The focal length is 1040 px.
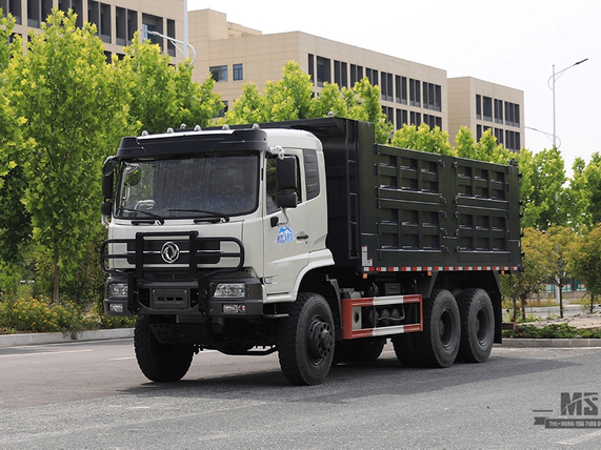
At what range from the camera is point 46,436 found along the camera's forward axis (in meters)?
9.04

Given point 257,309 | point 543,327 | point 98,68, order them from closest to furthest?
1. point 257,309
2. point 543,327
3. point 98,68

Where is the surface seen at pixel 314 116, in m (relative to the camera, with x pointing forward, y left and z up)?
(43.00, -0.56, 4.50)

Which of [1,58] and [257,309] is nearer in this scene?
[257,309]

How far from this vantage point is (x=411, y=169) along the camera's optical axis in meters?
15.2

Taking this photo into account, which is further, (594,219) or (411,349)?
(594,219)

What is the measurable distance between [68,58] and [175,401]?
1761 centimetres

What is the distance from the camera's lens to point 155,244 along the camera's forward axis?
1238cm

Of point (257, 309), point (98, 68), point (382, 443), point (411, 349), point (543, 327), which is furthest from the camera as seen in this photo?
point (98, 68)

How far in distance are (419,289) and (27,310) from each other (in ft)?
42.0

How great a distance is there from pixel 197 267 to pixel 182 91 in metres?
25.5

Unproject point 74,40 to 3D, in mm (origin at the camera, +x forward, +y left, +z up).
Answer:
(27790, 6036, 4927)

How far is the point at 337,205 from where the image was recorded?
13827 mm

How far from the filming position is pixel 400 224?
1479 centimetres

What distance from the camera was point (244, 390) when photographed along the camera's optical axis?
1262cm

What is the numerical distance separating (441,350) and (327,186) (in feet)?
11.4

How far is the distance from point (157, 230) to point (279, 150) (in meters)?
1.74

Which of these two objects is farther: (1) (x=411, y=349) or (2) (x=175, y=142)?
(1) (x=411, y=349)

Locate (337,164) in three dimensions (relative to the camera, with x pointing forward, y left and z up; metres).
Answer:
(13.87, -0.49, 0.81)

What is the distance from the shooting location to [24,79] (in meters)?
27.5

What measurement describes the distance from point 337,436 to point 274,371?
21.3 feet

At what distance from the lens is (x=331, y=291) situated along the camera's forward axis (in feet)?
44.9

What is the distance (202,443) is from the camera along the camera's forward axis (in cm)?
857
